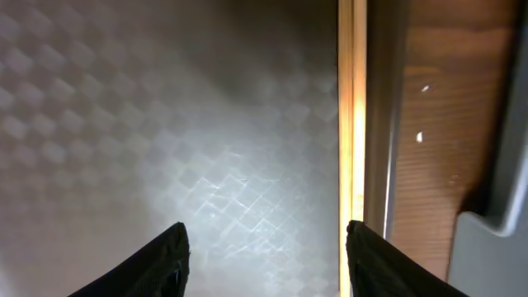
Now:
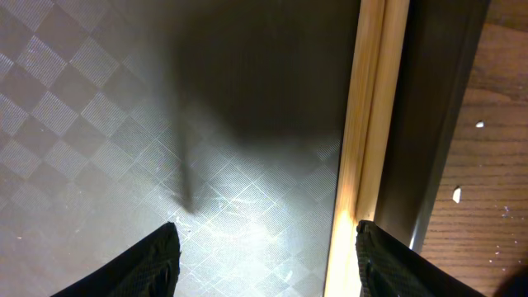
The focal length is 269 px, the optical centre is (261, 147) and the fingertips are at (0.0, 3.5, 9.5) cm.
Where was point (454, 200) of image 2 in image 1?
[418, 141]
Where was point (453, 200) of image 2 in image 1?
[417, 141]
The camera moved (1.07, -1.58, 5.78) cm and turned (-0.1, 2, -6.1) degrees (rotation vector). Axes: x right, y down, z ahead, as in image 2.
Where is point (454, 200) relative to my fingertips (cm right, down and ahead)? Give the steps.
Same point in image 1: (418, 141)
Lens distortion: small
Without the rotation = (418, 141) rotated by (0.1, -2, 6.1) degrees = (405, 157)
Shift in x = 405 - 454 = -49 px
Pixels from centre = 405 - 261 = 144 px
Depth = (focal length * move right - pixels from centre * move ahead) / shift = (269 * 1.07 - 144 * 5.78) / (-49) = (287.83 - 832.32) / (-49) = -544.49 / (-49) = 11.1 cm
Right of the camera = (x - centre x) * depth / focal length = (454 - 261) * 11.1 / 269 = 8.0 cm
Down from the camera = (y - centre y) * depth / focal length = (200 - 147) * 11.1 / 269 = 2.2 cm
Offset = (right, down, depth) - fingertips = (8.0, 2.2, 11.1) - (0.0, 3.5, 9.5) = (8.0, -1.3, 1.6) cm
Would closing now pinch that exact spot? no
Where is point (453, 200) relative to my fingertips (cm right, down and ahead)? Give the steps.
Same point in image 1: (417, 141)
Lens distortion: small
Without the rotation = (417, 141) rotated by (0.1, -2, 6.1) degrees = (404, 156)
Shift in x = 404 - 453 = -49 px
Pixels from centre = 404 - 261 = 143 px
Depth = (focal length * move right - pixels from centre * move ahead) / shift = (269 * 1.07 - 143 * 5.78) / (-49) = (287.83 - 826.54) / (-49) = -538.71 / (-49) = 11.0 cm
Right of the camera: about 8.0 cm
Down from the camera: about 2.2 cm
Offset = (right, down, depth) - fingertips = (8.0, 2.2, 11.0) - (0.0, 3.5, 9.5) = (8.0, -1.3, 1.5) cm
Would closing now pinch that exact spot? no
